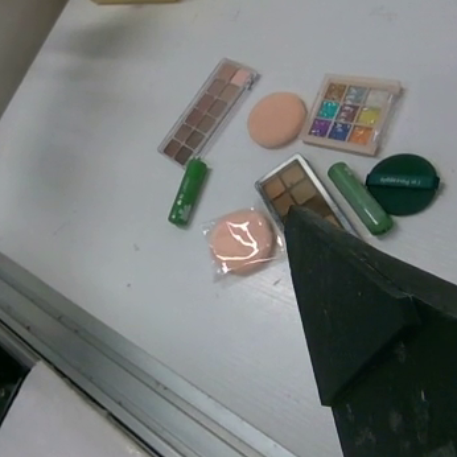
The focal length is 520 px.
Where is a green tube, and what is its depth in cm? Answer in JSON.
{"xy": [371, 214], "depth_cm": 40.1}
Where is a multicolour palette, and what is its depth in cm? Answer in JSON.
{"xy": [350, 112], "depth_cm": 46.2}
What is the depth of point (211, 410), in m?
0.426
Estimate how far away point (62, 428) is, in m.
0.489
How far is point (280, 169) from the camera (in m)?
0.477
